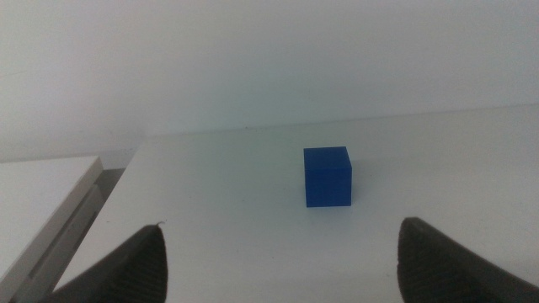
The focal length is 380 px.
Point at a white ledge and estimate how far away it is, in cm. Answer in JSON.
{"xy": [42, 211], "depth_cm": 47.4}
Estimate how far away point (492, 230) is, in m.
0.371
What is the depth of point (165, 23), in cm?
55.9
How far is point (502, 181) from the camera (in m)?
0.442
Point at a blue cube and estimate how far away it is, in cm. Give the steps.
Location: (328, 178)
Endpoints: (327, 147), (329, 206)
Apparent size = sqrt((329 - 327)^2 + (206 - 147)^2) = 59 px
Physical size ≈ 6.7 cm
Depth = focal length * physical size / apparent size = 380 * 6.7 / 59 = 43.2 cm
